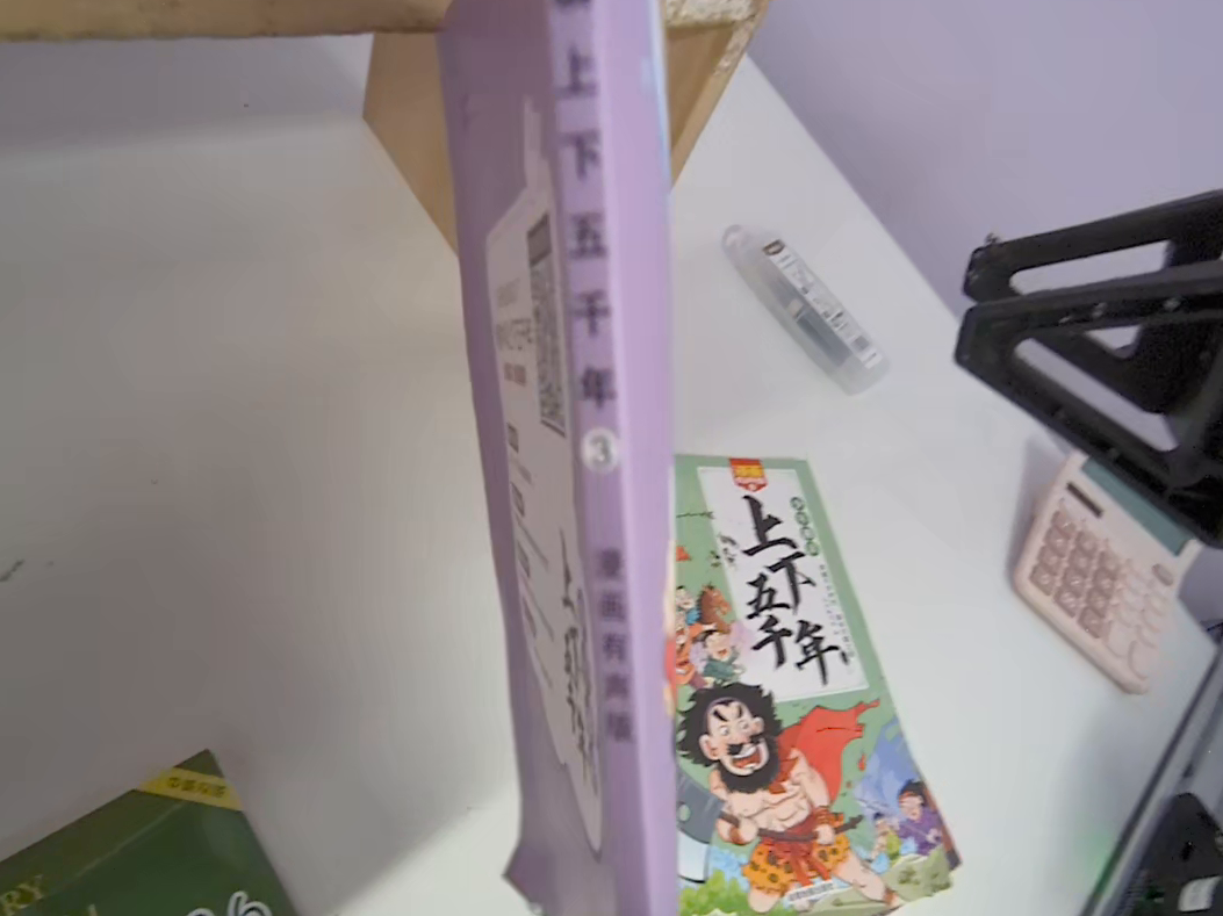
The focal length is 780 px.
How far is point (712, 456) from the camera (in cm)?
47.4
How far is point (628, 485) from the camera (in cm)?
6.5
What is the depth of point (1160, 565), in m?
0.586
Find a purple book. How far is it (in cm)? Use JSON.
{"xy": [553, 44], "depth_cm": 5.9}
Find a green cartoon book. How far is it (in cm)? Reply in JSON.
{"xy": [815, 838], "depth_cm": 38.0}
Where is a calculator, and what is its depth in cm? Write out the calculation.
Location: (1102, 562)
Endpoints: (1036, 515), (1169, 621)
Apparent span = √((1169 - 1036)² + (621 - 515)²) = 170 px
True span ≈ 12.7 cm
Depth = focal length · true span / apparent span = 780 · 12.7 / 170 = 58.3 cm
